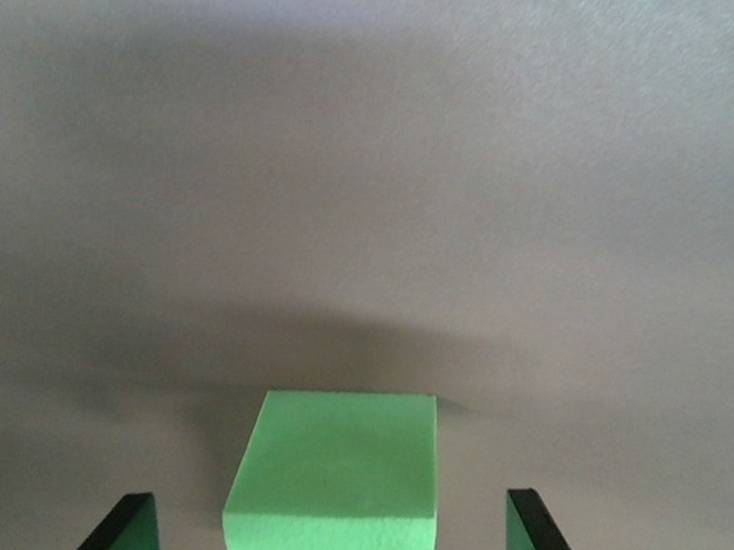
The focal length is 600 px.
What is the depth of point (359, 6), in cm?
15.9
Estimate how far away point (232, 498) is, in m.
0.16
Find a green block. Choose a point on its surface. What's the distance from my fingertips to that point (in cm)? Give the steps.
Where the fingertips would meet: pixel (334, 498), depth ~ 16.4 cm
Green block: pixel (330, 513), depth ~ 15.1 cm
Forward = object depth - fingertip depth = 15.1 - 16.4 = -1.3 cm
Right of the fingertips ~ 0.0 cm
Down from the fingertips ~ -0.1 cm
Total distance = sqrt(forward**2 + right**2 + down**2) = sqrt((-1.3)**2 + 0.0**2 + (-0.1)**2) = 1.3 cm
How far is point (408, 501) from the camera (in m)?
0.15
